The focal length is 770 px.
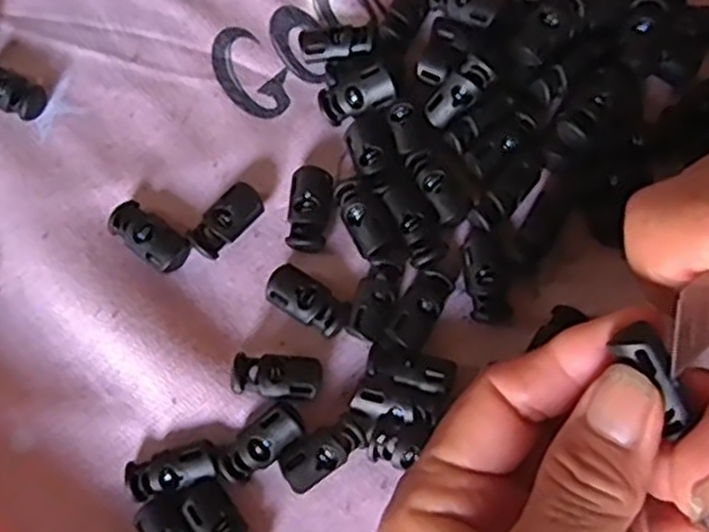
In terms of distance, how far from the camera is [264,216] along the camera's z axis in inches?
10.45

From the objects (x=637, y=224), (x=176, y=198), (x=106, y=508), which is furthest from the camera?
(x=176, y=198)

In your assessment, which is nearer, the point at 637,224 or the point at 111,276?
the point at 637,224

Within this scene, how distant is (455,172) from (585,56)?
61 millimetres

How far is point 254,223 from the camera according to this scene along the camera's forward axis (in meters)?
0.266

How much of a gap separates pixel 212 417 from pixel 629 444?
125 millimetres

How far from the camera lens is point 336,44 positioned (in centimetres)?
27.4

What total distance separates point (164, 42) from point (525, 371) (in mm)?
182

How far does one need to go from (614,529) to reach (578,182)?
12.1 centimetres

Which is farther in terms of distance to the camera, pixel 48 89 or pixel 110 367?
pixel 48 89

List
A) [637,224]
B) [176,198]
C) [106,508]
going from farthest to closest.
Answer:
1. [176,198]
2. [106,508]
3. [637,224]

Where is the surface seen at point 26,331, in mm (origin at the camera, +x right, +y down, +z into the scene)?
(-109, 22, 255)

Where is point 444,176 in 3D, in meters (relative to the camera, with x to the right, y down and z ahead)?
(0.030, -0.030, 0.256)

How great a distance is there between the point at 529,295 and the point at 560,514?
0.305ft

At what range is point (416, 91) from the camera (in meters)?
0.274

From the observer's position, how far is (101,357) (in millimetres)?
251

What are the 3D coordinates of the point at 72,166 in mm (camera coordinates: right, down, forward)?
(-100, -35, 272)

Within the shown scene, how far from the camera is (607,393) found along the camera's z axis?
182mm

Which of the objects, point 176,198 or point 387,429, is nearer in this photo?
point 387,429

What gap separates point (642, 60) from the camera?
25.8 centimetres

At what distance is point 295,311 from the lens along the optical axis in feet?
0.812

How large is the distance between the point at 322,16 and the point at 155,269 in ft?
0.370

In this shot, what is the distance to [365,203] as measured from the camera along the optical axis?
0.256 m
